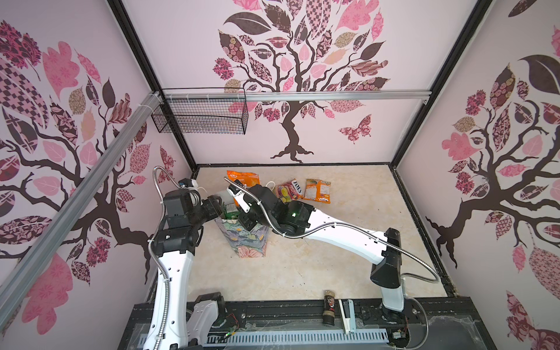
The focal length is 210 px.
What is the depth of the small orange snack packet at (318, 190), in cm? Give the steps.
Edges: (304, 188), (331, 192)
Actual span ≈ 14.0 cm
Span in pixels = √((331 - 304)² + (192 - 188)²) = 27 px
Distance = focal length × actual span / span in pixels = 210 × 14.0 / 27 = 108.9 cm
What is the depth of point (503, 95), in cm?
65.7
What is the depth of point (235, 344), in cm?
70.5
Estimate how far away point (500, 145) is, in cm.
66.7
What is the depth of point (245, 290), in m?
0.817
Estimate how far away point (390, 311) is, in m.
0.654
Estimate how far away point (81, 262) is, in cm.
58.2
